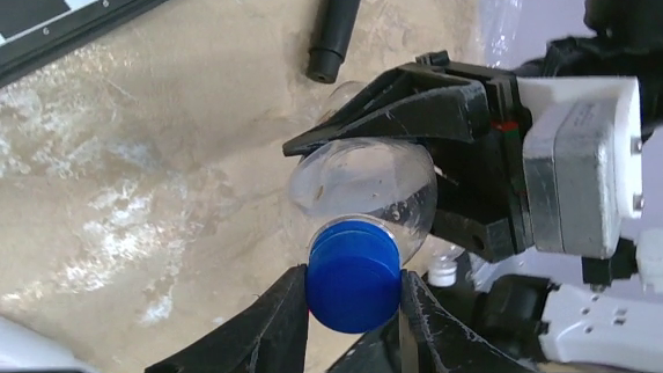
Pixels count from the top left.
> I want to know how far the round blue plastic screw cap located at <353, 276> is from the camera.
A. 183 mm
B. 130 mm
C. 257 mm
B
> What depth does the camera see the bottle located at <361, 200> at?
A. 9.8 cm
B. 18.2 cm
B
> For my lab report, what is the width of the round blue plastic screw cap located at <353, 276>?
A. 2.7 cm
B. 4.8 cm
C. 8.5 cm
A
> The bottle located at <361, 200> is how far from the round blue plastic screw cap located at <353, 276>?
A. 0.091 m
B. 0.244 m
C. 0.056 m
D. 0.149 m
C
